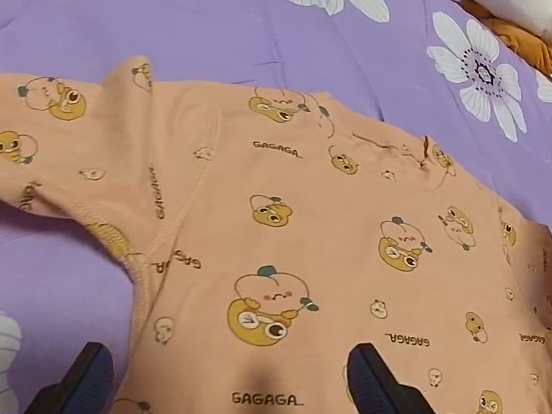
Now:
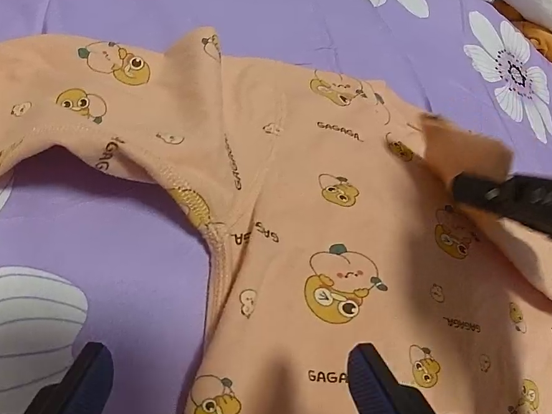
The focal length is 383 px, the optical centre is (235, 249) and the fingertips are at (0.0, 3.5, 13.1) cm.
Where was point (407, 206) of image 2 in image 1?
[347, 222]
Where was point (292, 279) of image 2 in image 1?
[214, 304]
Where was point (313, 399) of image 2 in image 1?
out of view
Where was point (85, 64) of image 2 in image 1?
[23, 102]
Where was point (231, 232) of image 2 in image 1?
[151, 261]
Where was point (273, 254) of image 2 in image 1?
[195, 281]
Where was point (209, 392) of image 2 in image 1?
out of view
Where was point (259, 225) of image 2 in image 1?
[179, 253]
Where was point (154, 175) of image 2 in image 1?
[71, 213]
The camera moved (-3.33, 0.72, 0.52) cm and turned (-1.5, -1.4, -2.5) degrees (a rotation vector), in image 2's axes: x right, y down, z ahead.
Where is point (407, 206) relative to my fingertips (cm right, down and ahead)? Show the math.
Same point in image 1: (347, 222)
Lens distortion: too large to triangulate
Depth by eye ≈ 23.2 cm
Right of the camera ≈ 11.3 cm
Down from the camera ≈ -2.8 cm
Offset = (right, down, depth) − fingertips = (11.3, -2.8, 23.2) − (0.0, 3.5, 13.1) = (11.3, -6.3, 10.1) cm
Between the fingers? no
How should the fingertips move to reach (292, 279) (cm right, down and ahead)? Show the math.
Same point in image 1: (214, 304)
Lens distortion: small
With the camera's turn undone = (214, 304) rotated by (1.5, 1.4, 2.5) degrees = (221, 293)
Disparity in x = 221 − 292 = -71 px
Pixels from centre = 221 − 235 = -14 px
Depth = (focal length × move right − pixels from centre × move ahead) ÷ disparity = (383 × (-3.33) − (-14) × 0.52) ÷ (-71) = (-1275.39 − (-7.28)) ÷ (-71) = -1268.11 ÷ (-71) = 17.9 cm
Right of the camera = (x − centre x) × depth ÷ focal length = (292 − 235) × 17.9 ÷ 383 = 2.7 cm
Down from the camera = (y − centre y) × depth ÷ focal length = (279 − 249) × 17.9 ÷ 383 = 1.4 cm
Offset = (right, down, depth) − fingertips = (2.7, 1.4, 17.9) − (0.0, 3.5, 13.1) = (2.7, -2.1, 4.8) cm
Between the fingers? no
